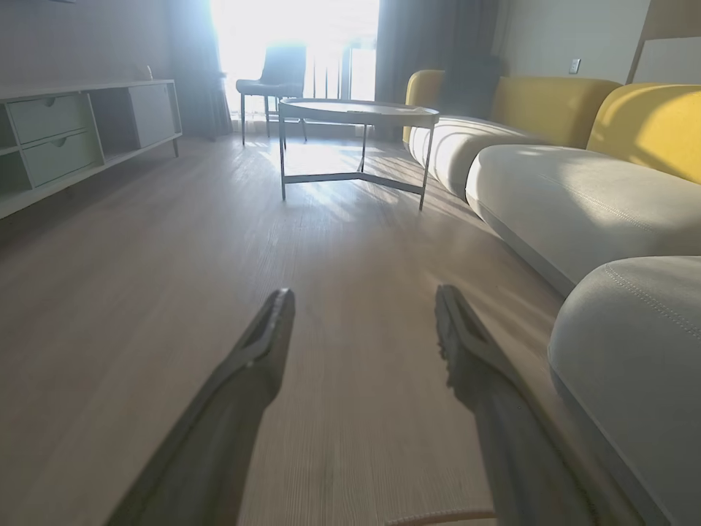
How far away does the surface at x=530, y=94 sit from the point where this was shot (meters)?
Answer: About 2.308 meters.
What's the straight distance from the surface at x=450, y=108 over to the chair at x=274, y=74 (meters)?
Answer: About 1.752 meters.
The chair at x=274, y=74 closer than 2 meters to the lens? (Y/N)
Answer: N.
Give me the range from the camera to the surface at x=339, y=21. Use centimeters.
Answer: About 369.4 centimeters.
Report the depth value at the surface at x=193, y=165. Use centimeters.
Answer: About 249.6 centimeters.
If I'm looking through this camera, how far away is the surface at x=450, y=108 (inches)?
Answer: About 117.3 inches.
